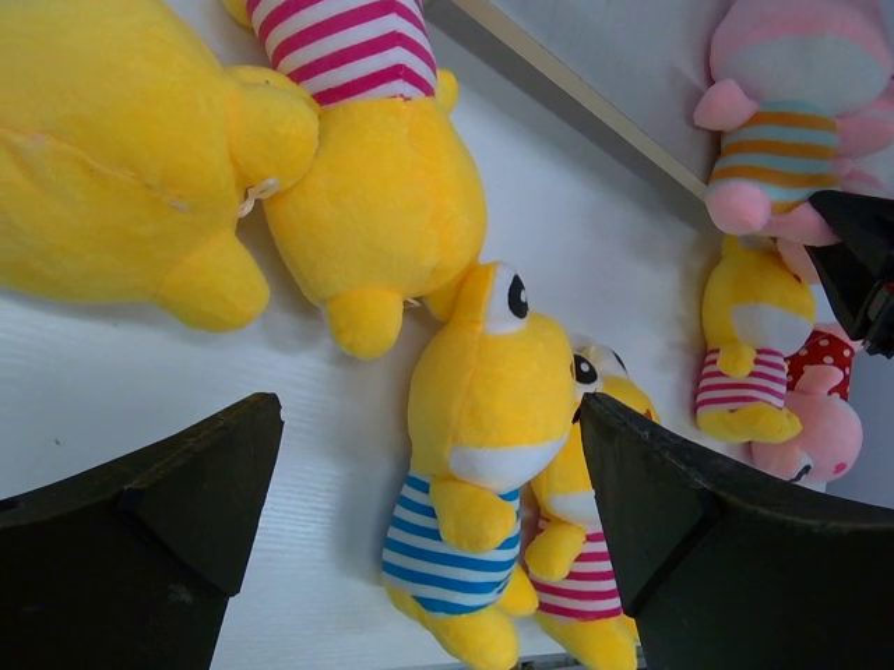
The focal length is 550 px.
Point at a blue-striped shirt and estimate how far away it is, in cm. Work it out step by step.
Location: (451, 579)
Opposite edges: (385, 536), (516, 559)
Size in the image = sqrt((516 - 385)**2 + (559 - 536)**2) = 133 px
Real size ~ 7.2 cm
Distance = focal length * real size / size in the image = 550 * 7.2 / 133 = 29.8 cm
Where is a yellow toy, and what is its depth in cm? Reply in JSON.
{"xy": [134, 143], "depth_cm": 16.4}
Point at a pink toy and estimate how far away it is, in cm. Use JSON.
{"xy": [799, 66], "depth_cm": 34.8}
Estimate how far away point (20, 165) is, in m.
0.16
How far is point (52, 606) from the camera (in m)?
0.07
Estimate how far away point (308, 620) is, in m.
0.30
